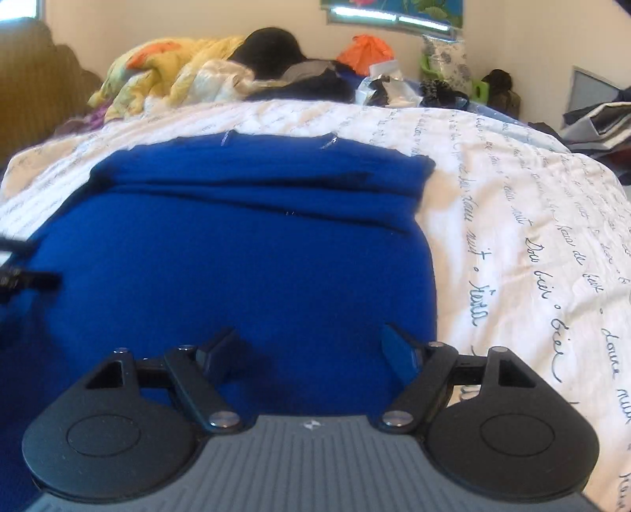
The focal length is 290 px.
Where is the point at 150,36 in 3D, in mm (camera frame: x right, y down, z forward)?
(-1211, -1693, 1440)

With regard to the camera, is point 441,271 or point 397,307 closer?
point 397,307

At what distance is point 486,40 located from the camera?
5.559 feet

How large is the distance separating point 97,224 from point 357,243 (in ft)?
0.857

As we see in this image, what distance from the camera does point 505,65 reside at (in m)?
1.790

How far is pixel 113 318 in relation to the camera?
0.159 meters

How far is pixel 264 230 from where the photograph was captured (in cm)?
23.0

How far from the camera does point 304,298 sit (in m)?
0.175

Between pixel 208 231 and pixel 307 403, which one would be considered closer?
pixel 307 403

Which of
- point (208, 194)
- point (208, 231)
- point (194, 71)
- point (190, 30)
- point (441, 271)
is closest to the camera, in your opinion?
point (441, 271)

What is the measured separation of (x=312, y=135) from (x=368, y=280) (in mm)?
316

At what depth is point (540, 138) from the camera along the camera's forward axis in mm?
495

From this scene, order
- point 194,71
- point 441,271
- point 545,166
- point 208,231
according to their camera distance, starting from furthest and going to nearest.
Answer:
1. point 194,71
2. point 545,166
3. point 208,231
4. point 441,271

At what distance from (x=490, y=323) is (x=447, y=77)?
237.5 cm

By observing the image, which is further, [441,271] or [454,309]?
[441,271]

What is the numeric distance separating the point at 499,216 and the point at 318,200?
0.182 meters

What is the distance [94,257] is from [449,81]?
8.014 feet

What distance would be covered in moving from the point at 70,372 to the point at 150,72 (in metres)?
1.001

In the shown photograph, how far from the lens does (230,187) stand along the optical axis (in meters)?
0.280

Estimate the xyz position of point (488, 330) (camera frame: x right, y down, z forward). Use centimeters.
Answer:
(10.5, 4.0, 15.1)

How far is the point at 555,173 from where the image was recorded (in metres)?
0.363

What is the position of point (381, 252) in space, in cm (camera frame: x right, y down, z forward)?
(4.9, -0.8, 20.6)

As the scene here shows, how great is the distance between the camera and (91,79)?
50.69 inches
